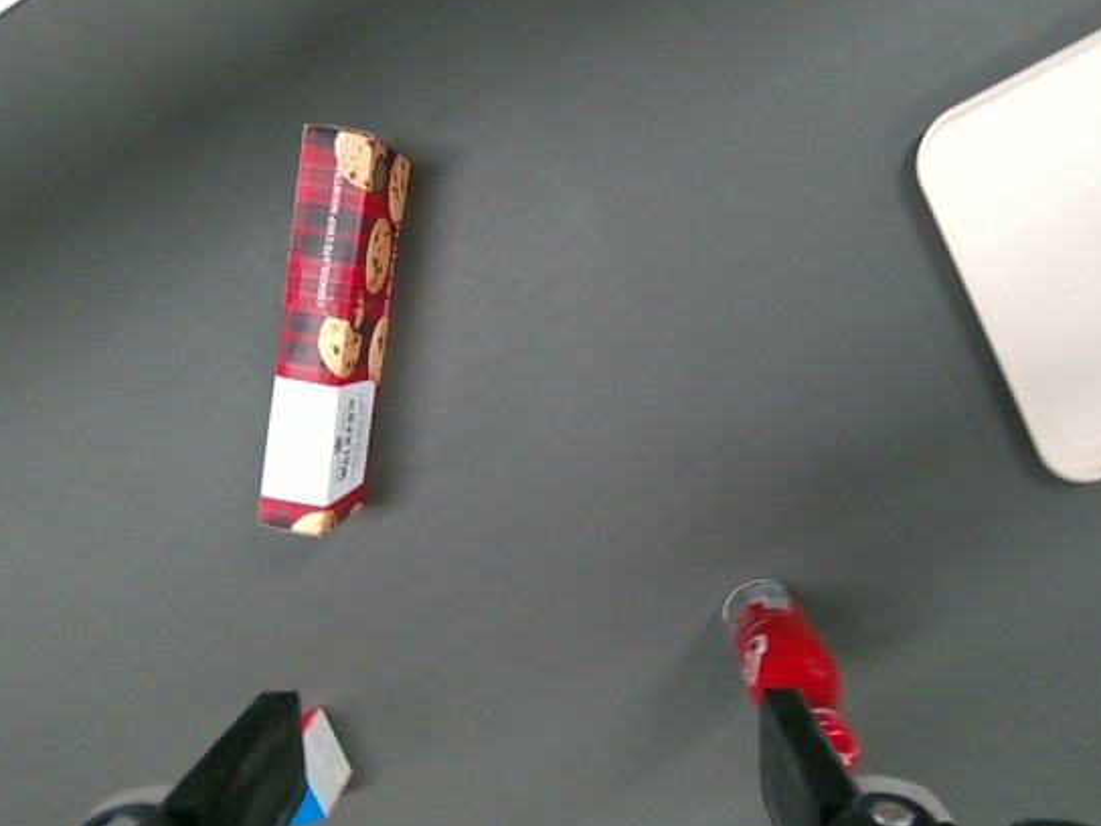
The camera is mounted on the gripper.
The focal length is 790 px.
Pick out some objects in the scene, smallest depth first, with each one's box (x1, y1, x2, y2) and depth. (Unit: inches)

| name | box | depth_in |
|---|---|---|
| red cookie box | [259, 126, 411, 536] | 17.3 |
| red bottle | [723, 579, 860, 769] | 19.1 |

